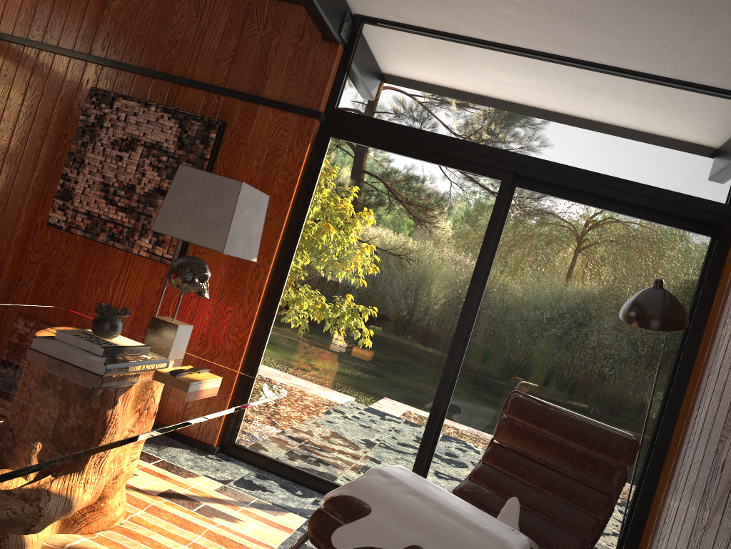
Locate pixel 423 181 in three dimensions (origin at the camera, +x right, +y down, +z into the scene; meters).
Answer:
(0.31, -0.50, 3.42)

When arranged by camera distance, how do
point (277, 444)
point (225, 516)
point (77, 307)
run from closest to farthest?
point (225, 516), point (277, 444), point (77, 307)

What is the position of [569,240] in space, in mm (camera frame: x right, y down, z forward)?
(1054, -175, 3273)

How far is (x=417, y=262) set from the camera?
3.39 metres

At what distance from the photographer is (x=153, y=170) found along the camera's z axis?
12.0 ft

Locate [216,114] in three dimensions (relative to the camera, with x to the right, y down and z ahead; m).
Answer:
(-0.86, -0.92, 3.64)

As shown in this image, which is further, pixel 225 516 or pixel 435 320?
pixel 435 320

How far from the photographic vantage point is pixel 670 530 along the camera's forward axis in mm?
2660

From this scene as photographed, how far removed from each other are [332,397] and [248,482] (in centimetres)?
61

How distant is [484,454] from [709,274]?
142 centimetres

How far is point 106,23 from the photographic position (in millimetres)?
3858

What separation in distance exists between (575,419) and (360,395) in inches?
46.5

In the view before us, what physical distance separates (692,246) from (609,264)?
1.32ft

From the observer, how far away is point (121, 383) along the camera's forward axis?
6.27ft

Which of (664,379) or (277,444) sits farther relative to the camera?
(277,444)

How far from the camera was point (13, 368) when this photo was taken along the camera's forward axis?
1729mm

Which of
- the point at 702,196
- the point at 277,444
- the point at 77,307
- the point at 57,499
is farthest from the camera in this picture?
the point at 77,307

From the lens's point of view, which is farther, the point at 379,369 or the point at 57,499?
the point at 379,369

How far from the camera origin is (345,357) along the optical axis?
3440 millimetres

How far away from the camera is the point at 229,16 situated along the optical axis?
3677mm

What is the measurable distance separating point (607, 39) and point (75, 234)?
3109mm

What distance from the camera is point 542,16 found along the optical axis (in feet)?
9.72

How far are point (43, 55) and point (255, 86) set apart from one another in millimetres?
1445
